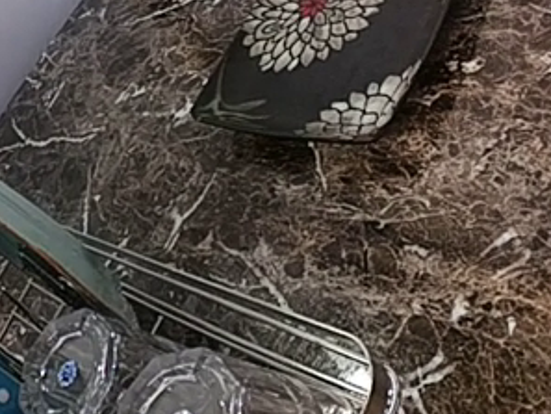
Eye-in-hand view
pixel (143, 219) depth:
20.1 in
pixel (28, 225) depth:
11.8 in
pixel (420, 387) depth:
12.3 in
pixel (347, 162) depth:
16.5 in
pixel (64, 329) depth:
12.1 in
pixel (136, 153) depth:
22.4 in
